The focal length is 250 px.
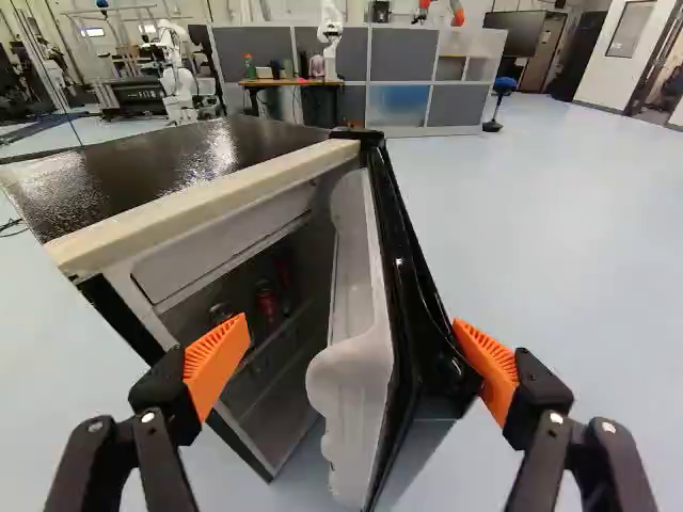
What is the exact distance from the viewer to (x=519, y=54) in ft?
21.378

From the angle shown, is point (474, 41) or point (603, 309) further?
point (474, 41)

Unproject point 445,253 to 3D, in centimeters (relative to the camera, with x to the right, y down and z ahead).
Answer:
(56.2, -9.4, 155.0)

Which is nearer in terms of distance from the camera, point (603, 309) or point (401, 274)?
point (401, 274)

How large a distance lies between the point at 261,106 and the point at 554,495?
3696 mm

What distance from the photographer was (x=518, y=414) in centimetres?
11.1

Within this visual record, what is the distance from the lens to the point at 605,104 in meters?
5.465

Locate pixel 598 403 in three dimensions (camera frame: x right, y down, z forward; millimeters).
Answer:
(865, 477, 876)

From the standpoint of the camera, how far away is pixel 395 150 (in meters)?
3.135

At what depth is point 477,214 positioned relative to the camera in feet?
6.319

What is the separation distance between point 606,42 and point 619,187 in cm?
589.4

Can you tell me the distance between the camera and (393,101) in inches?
130.26

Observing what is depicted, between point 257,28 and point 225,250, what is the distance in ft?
10.651

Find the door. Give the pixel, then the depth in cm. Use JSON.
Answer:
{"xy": [411, 309], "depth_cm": 15.8}

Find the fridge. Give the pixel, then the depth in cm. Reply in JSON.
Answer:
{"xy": [204, 251], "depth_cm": 37.3}

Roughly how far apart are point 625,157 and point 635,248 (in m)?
2.460

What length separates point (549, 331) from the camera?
1.119 metres

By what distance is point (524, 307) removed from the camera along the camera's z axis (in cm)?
121.9

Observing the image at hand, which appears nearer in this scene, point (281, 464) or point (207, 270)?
point (207, 270)
